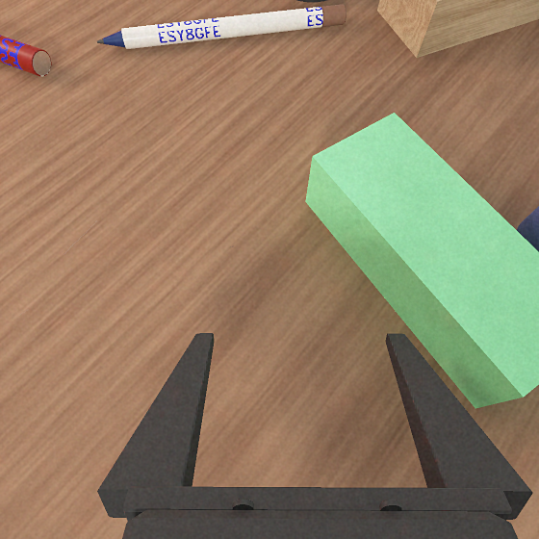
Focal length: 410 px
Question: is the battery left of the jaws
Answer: yes

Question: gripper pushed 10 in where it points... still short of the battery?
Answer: no

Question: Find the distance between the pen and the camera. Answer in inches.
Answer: 9.6 in

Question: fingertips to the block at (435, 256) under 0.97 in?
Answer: no

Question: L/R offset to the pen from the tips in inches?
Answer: 1.5 in left

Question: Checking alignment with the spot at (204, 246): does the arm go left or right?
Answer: left

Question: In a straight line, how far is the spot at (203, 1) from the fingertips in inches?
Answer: 9.2 in

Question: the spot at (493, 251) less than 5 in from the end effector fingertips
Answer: yes

